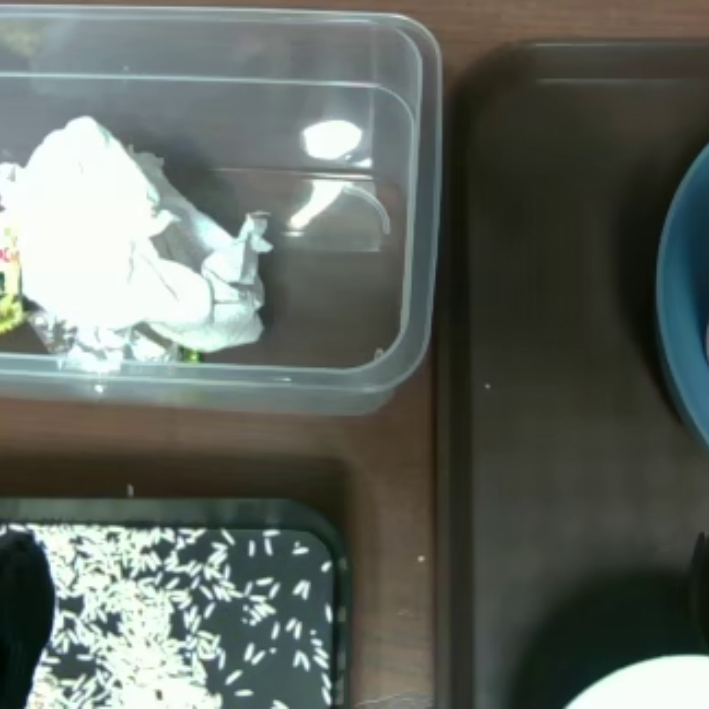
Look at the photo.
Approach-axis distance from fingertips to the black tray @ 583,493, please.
0.150 meters
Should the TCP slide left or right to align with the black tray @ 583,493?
right
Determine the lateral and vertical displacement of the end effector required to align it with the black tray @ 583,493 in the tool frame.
0.086 meters to the right, 0.114 meters down
